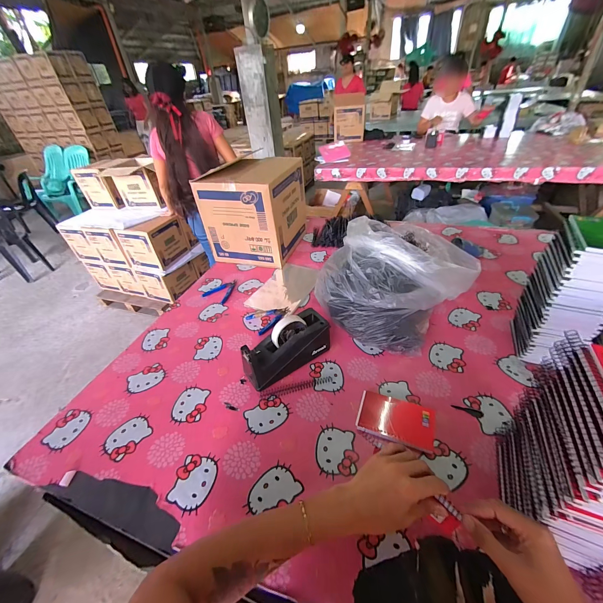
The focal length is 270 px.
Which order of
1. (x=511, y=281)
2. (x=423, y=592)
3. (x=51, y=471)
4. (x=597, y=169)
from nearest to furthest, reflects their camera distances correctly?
(x=423, y=592) → (x=51, y=471) → (x=511, y=281) → (x=597, y=169)

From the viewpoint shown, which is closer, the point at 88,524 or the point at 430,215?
the point at 88,524

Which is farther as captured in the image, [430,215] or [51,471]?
[430,215]

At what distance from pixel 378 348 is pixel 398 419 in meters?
0.18

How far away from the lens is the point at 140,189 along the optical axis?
2.12 m

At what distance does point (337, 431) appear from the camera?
52.0cm

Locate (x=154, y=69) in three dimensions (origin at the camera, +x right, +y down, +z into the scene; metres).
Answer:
(-0.722, -1.141, 1.340)

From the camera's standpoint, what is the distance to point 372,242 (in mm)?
629

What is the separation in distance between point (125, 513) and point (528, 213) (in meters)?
2.68

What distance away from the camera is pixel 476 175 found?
1788mm

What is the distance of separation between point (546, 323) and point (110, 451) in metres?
0.88

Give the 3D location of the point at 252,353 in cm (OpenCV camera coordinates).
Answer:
(-10.3, 11.0, 57.0)

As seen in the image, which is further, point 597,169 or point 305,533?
point 597,169

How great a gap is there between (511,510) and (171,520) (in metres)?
0.48

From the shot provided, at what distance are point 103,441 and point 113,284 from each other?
228.7 cm

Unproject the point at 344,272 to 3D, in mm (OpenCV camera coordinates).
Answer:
(99, -67, 633)

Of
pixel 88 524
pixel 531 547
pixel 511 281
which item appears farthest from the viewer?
pixel 511 281

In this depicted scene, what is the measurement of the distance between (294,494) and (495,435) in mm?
371

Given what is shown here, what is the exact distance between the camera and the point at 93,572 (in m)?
1.08

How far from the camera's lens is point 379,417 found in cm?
52.9

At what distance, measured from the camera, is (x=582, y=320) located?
1.634 feet

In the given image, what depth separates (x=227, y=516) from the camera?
43.3 centimetres

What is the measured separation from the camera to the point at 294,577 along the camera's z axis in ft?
1.22
